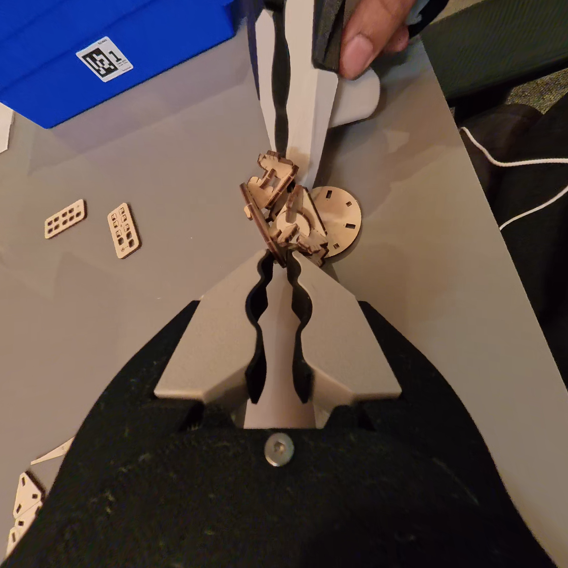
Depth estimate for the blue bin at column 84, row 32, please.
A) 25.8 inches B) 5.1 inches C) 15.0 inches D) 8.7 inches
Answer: D
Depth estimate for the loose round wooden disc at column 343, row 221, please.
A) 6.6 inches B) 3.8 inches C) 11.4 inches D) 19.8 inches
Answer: A
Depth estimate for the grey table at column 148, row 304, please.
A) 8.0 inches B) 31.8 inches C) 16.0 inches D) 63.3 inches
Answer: A
